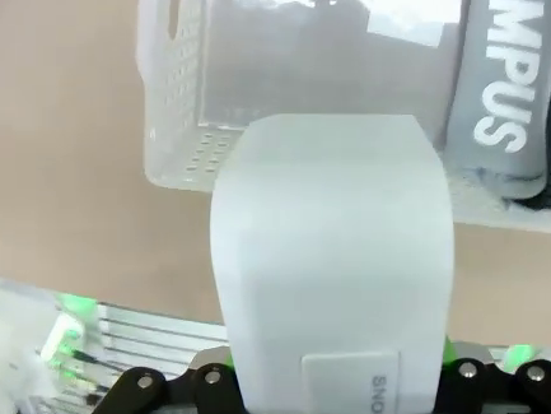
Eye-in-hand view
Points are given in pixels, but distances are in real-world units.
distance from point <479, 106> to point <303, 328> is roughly 21.3 centimeters
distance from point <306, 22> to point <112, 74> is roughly 14.7 centimeters
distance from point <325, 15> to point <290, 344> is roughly 23.3 centimeters
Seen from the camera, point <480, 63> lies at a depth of 25.0 centimeters.
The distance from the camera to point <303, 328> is 9.8 centimeters.
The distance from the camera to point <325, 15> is 27.6 centimeters.
